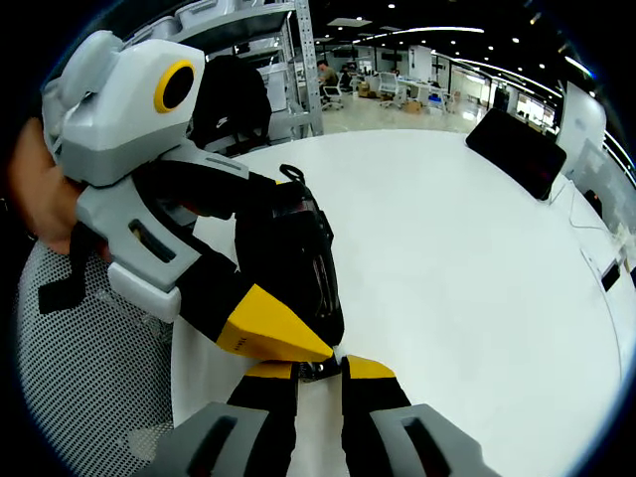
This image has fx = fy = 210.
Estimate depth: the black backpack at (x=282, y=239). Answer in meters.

about 0.095 meters

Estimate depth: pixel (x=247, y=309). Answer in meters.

about 0.075 meters

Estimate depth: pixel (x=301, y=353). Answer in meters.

about 0.084 meters

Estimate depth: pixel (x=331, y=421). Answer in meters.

about 0.099 meters

